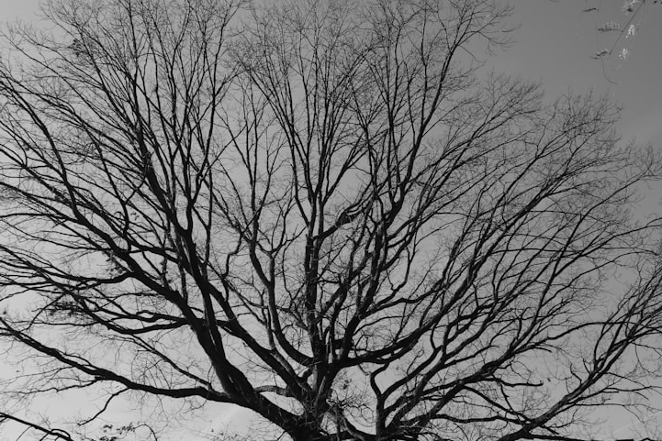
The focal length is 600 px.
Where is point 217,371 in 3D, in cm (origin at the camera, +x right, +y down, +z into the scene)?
(-163, 218, 862)

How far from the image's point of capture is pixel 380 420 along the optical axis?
8.05 metres

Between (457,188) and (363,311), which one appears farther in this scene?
(457,188)

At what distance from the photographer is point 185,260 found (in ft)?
28.5

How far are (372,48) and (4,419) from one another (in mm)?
7740

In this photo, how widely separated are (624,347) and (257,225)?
19.4 feet

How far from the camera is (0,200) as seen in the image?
29.5 feet

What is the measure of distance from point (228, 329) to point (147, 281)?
140cm

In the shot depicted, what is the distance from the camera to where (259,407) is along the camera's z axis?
881 centimetres

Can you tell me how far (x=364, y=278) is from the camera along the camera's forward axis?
9352 millimetres

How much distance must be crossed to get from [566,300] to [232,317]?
528cm

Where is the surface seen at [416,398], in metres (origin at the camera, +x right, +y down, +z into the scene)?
(1.17, 2.43, 8.11)

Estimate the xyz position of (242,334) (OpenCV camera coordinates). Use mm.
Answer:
(-1281, 1659, 8733)

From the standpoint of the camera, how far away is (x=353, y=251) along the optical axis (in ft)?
31.9

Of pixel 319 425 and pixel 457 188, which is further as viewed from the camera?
pixel 457 188

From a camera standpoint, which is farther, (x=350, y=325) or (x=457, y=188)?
(x=457, y=188)

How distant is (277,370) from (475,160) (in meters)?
4.86

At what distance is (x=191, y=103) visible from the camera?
9381 millimetres

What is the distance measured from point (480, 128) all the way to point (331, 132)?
261 centimetres

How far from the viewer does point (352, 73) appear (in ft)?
33.9

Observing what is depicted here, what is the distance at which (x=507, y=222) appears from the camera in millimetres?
9377
